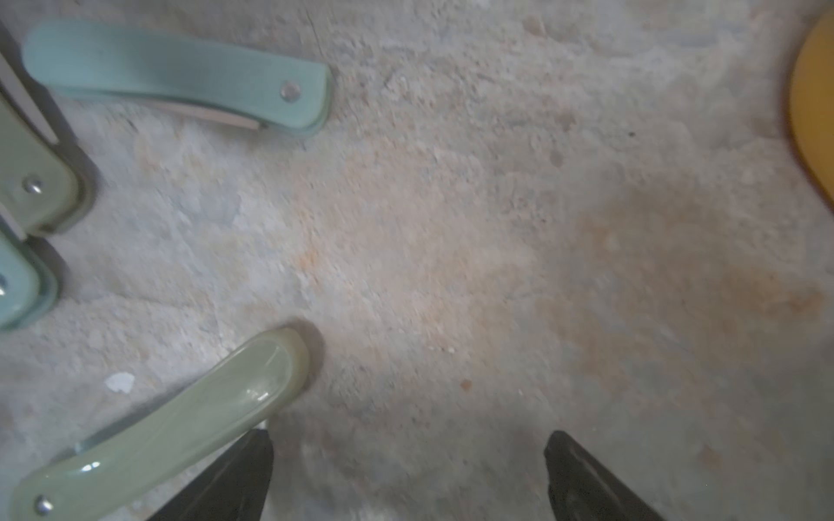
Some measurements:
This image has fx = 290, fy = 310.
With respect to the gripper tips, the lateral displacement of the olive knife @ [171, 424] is 7.9 centimetres left.
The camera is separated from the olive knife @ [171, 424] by 9.8 centimetres.
